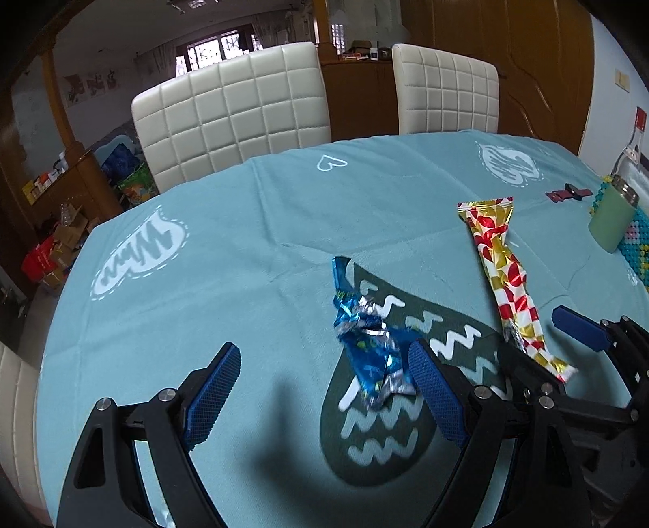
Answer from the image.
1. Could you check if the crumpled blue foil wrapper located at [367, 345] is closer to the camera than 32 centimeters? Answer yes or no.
Yes.
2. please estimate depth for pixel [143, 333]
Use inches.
6.9 inches.
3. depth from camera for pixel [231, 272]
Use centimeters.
21.0 centimeters.
